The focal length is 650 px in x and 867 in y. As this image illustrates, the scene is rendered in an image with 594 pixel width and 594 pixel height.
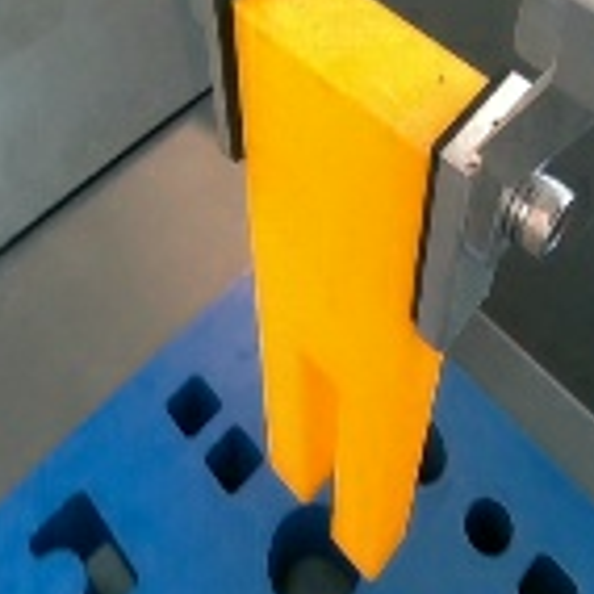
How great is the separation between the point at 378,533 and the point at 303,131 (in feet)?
0.358

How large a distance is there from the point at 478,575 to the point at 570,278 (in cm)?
15.2

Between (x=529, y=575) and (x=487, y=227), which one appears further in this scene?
(x=529, y=575)

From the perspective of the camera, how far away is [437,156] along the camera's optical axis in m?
0.111

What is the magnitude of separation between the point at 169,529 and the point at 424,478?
14.0 cm

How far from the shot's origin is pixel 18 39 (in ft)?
1.533

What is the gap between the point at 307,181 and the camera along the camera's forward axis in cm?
14.0

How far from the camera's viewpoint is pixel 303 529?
12.63 inches

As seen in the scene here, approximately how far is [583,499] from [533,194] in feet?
0.774

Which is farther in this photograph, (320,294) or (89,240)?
(89,240)

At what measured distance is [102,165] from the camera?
486 mm

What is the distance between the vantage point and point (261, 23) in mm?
130

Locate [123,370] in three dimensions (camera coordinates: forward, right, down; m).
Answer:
(0.406, -0.107, 0.034)

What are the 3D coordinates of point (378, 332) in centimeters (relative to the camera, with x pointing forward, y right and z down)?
(14.8, 1.9, 0.6)

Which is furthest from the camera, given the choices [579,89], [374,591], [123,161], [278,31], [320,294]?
[123,161]

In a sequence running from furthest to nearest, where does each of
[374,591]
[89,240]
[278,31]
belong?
[89,240], [374,591], [278,31]

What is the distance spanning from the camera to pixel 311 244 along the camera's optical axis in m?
0.150

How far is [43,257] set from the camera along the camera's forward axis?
1.480 ft

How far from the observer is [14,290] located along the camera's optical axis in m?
0.437

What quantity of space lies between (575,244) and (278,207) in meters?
0.266

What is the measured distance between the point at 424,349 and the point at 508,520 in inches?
7.33

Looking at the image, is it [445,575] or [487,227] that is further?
[445,575]

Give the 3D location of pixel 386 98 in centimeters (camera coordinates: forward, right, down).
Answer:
(11.7, 1.6, -2.6)
